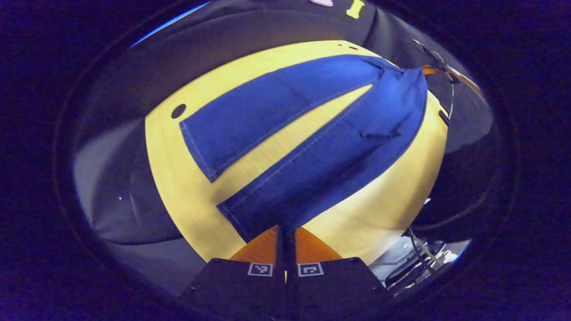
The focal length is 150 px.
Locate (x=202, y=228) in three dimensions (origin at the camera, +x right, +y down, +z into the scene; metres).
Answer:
(-0.143, 0.126, 0.194)

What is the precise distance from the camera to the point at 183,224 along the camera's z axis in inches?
7.63

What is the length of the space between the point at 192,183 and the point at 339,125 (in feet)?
0.98

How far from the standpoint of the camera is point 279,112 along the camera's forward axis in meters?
0.26

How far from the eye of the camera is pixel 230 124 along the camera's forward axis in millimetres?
245

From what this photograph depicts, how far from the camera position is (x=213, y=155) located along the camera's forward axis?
229 millimetres

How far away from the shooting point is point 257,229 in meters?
0.19

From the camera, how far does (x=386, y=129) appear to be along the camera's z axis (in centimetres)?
24.3

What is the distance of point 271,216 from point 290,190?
0.05 m

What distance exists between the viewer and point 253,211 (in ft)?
0.67

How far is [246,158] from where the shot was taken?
230mm

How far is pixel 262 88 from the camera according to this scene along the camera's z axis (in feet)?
0.89

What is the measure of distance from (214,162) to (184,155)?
0.256 ft

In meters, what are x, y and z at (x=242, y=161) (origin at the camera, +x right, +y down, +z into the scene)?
(-0.070, -0.004, 0.229)

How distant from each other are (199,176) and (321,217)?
0.738 feet

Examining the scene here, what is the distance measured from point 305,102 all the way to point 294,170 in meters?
0.16

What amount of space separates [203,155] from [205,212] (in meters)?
0.12

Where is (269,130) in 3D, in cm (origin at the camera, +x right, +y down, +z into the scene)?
(-2.8, -6.6, 24.3)
